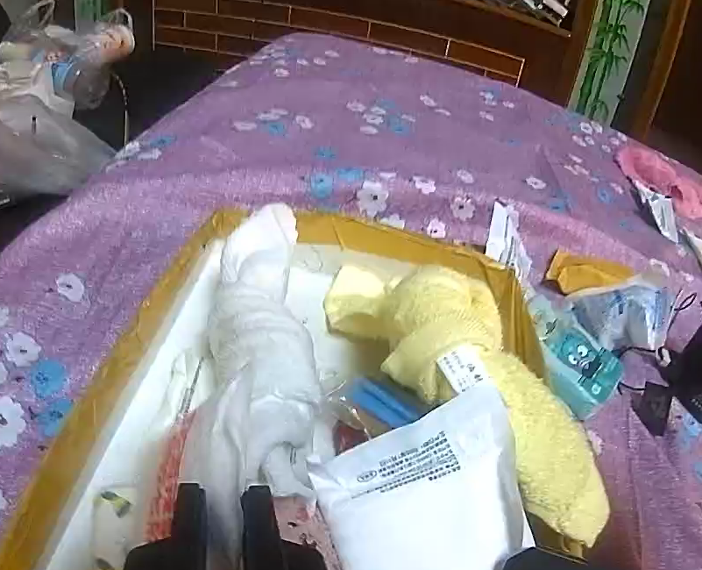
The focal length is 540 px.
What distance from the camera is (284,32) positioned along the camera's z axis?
50.29 inches

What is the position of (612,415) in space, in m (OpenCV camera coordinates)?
(0.171, 0.074, 0.308)

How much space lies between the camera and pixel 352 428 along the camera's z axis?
219mm

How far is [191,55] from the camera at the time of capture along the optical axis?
4.418ft

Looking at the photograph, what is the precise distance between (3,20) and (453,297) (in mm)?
1442

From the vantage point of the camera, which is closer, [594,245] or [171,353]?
[171,353]

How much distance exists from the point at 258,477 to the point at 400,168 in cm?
38.4

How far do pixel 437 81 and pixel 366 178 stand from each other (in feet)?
1.386

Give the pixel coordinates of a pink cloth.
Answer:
(666, 174)

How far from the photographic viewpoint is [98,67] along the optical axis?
1.050 m

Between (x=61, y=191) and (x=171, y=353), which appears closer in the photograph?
(x=171, y=353)

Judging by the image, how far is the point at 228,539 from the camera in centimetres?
12.8

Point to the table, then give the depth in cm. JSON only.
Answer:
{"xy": [313, 121], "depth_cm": 53.1}

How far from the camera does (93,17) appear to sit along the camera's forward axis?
1.415 metres

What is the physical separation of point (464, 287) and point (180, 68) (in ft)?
4.198

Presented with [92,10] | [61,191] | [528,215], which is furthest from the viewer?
[92,10]

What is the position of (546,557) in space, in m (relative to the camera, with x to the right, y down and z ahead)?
(0.062, 0.075, 0.137)

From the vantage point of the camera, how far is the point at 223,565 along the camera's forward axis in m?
0.125

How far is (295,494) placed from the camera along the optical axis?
15.7 cm

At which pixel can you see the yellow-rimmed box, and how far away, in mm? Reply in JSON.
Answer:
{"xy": [88, 421], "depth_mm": 179}
